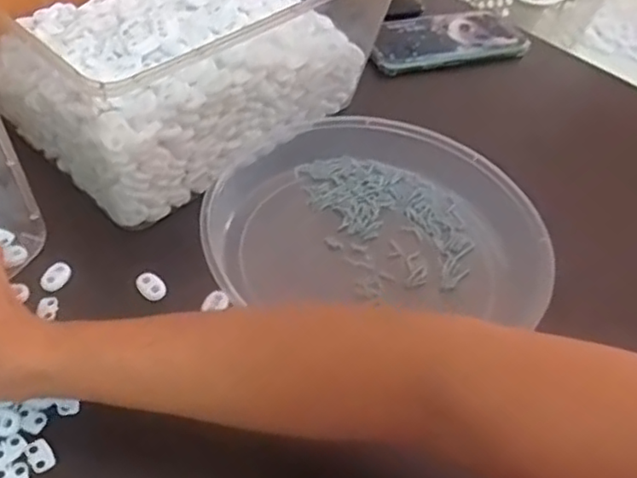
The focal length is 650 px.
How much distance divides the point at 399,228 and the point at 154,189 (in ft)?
0.60

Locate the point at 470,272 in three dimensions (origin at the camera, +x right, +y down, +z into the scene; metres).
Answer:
(0.107, 0.025, 0.471)

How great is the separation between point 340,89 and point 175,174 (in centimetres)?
18.5

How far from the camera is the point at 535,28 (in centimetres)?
80.7

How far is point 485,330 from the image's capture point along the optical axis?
284 mm

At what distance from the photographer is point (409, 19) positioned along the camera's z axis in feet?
2.28

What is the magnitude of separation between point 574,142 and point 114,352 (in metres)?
0.63

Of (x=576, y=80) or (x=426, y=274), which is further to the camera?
(x=576, y=80)

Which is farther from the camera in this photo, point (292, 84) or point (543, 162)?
point (543, 162)

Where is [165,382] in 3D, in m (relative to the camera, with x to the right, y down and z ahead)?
(-0.075, 0.071, 0.311)

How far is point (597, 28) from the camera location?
37.18 inches

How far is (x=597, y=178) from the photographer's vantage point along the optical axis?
0.80 metres

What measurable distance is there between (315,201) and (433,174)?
105 millimetres

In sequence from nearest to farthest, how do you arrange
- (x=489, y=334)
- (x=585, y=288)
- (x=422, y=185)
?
(x=489, y=334), (x=422, y=185), (x=585, y=288)

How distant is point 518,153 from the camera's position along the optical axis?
2.766ft

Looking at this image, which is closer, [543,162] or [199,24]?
[199,24]

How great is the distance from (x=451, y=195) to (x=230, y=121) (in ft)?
0.62

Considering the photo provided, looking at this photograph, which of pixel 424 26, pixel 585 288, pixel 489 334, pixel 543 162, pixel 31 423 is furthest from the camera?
pixel 585 288

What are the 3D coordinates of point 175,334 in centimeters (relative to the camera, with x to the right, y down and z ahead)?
(-7.2, 4.8, 31.8)

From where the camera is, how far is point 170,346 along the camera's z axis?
314mm

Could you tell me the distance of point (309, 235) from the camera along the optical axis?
0.47 m

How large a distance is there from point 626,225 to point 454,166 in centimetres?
40.2

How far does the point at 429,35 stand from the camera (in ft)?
2.23
